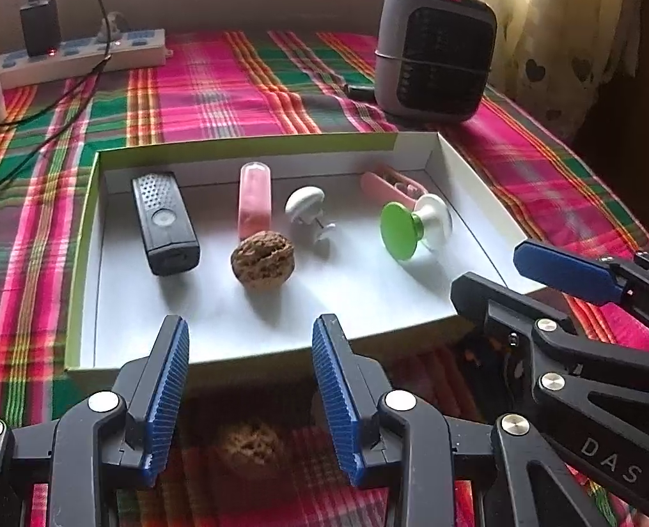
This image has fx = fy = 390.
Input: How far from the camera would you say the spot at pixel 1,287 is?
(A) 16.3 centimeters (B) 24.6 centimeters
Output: (A) 16.3 centimeters
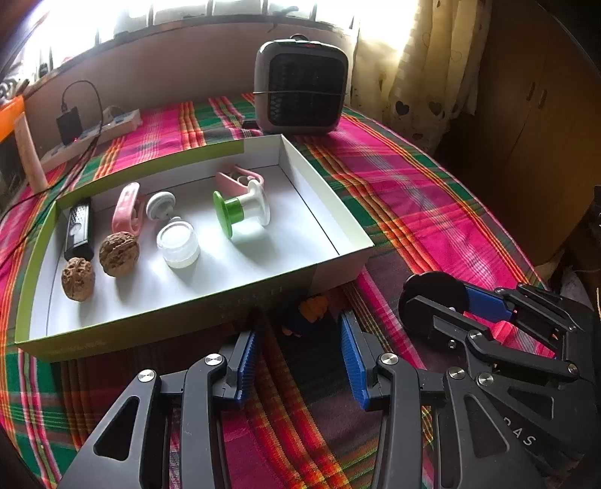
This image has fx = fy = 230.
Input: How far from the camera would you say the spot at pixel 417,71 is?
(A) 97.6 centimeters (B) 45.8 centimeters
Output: (B) 45.8 centimeters
